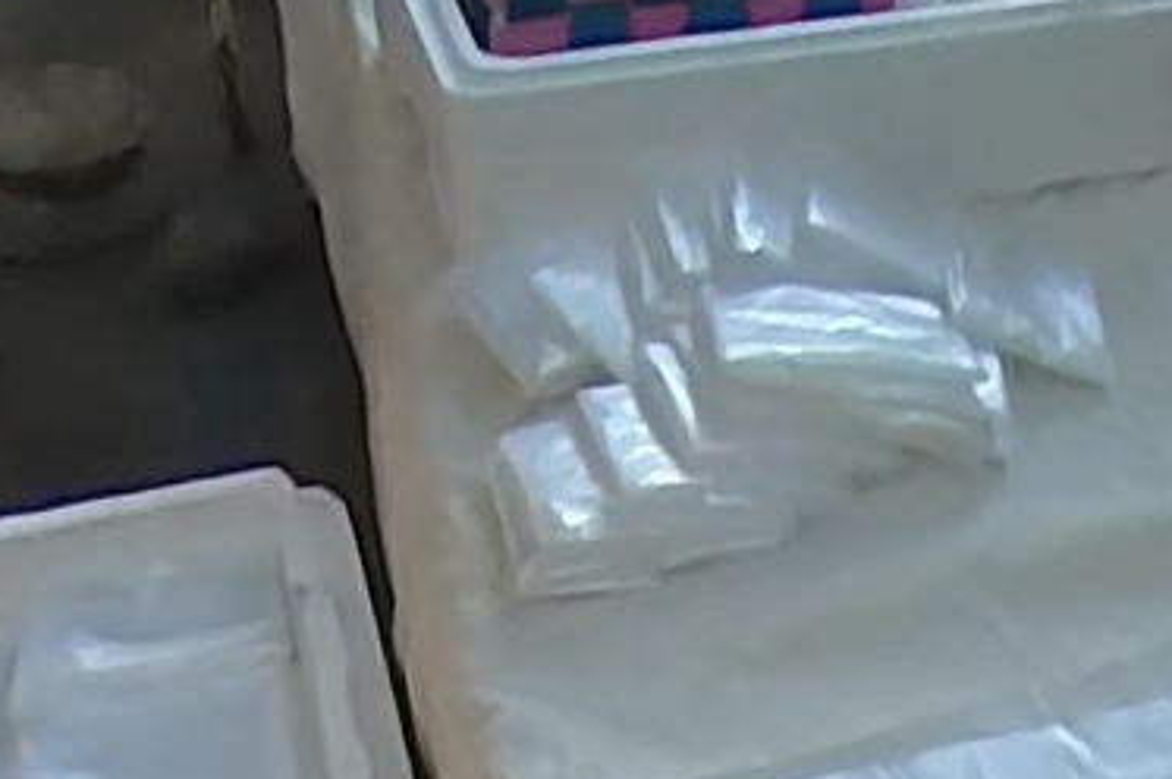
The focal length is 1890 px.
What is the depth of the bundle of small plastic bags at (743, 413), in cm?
65.5
